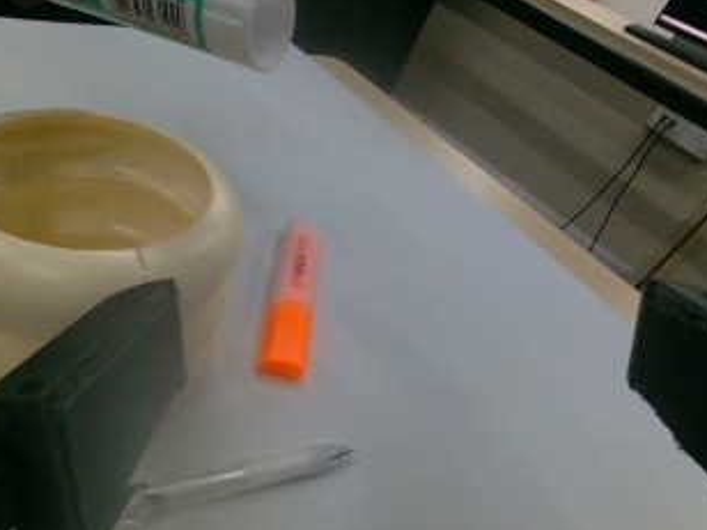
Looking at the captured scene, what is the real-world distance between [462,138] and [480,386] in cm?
154.4

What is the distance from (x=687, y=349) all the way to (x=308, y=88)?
0.498m

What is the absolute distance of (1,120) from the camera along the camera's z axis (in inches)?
6.78

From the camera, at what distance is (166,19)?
138 millimetres

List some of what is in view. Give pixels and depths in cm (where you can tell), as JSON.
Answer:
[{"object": "orange highlighter", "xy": [292, 301], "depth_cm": 27.3}, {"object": "cream duck-shaped cup", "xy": [72, 221], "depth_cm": 21.7}, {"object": "clear pen", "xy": [246, 478]}]

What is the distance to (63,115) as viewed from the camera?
188mm

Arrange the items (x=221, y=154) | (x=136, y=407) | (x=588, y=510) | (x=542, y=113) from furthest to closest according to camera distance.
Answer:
(x=542, y=113)
(x=221, y=154)
(x=588, y=510)
(x=136, y=407)

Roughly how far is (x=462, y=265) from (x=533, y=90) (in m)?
1.325

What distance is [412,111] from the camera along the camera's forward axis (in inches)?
71.66

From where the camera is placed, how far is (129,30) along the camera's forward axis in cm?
49.1

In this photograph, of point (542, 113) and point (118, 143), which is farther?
point (542, 113)

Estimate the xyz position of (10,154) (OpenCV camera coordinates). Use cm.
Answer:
(-12.5, -4.0, 18.3)

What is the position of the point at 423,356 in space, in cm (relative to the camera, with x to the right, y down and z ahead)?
(4.1, 5.4, 29.4)

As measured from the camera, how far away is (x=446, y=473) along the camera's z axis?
0.241 metres

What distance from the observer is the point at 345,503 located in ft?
0.703

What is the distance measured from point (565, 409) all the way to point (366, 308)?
0.446ft

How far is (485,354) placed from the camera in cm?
31.2

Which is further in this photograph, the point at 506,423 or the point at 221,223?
the point at 506,423
